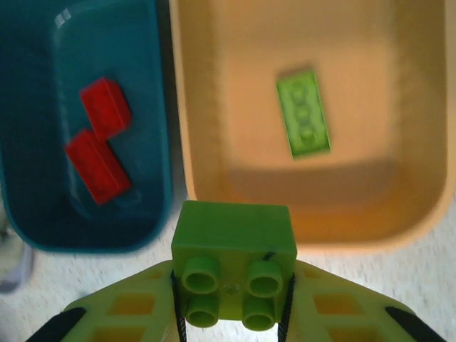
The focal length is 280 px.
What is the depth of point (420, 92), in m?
0.178
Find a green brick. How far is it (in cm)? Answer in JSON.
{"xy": [235, 249], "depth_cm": 7.2}
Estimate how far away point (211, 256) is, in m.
0.073
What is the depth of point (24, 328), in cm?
33.6
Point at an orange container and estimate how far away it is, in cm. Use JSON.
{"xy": [377, 53], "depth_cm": 21.1}
